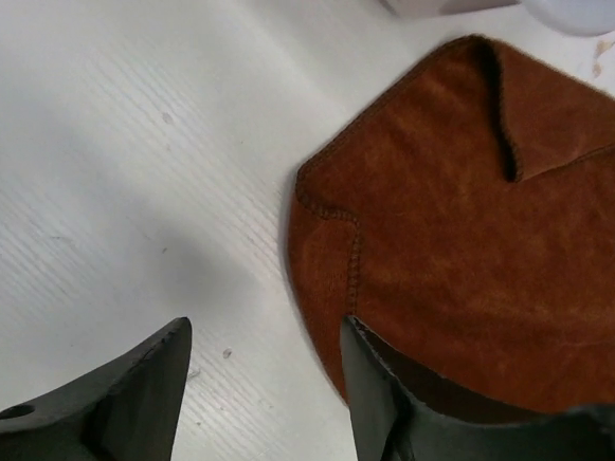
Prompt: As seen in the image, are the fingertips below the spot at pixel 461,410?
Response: no

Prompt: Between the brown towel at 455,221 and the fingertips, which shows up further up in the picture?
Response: the brown towel at 455,221

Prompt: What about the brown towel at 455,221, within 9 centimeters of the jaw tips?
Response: no

